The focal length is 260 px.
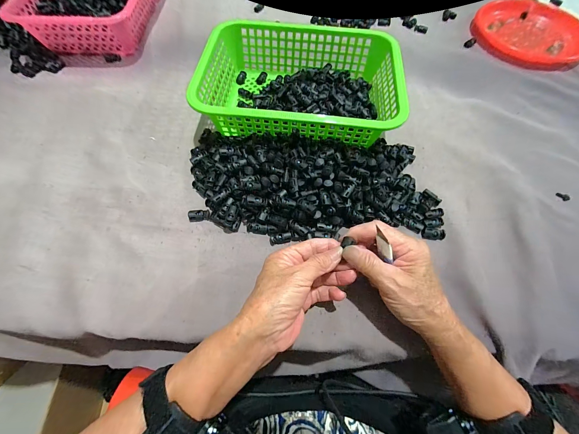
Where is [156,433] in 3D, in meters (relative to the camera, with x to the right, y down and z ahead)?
(-0.103, 0.168, 0.202)

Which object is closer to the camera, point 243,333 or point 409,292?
point 243,333

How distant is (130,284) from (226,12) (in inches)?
25.50

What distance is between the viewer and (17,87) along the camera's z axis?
471 millimetres

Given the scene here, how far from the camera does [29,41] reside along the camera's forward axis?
0.520 meters

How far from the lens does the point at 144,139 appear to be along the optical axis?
16.47 inches

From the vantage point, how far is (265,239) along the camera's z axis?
343mm

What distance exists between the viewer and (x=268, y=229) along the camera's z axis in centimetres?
33.7

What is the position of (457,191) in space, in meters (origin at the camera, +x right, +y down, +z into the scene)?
(0.248, -0.037, 0.385)

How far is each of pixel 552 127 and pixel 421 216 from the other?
1.137 feet

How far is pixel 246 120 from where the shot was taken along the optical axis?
1.220ft

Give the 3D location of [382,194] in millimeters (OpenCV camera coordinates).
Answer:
(126, -31, 351)

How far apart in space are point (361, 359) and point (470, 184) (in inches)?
11.61

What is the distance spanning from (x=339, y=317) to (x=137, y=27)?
649 millimetres

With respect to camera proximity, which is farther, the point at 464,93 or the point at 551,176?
the point at 464,93

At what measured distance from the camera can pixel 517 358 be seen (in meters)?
0.289

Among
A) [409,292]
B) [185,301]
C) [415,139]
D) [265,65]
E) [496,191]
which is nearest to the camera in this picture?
[409,292]

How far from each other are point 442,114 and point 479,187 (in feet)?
0.538

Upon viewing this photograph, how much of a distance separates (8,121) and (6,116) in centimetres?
1.8

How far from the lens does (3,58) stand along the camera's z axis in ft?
1.675

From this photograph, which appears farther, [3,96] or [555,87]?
[555,87]

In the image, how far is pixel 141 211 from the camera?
1.181 feet

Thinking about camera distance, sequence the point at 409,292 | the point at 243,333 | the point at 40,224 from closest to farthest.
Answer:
the point at 243,333 < the point at 409,292 < the point at 40,224
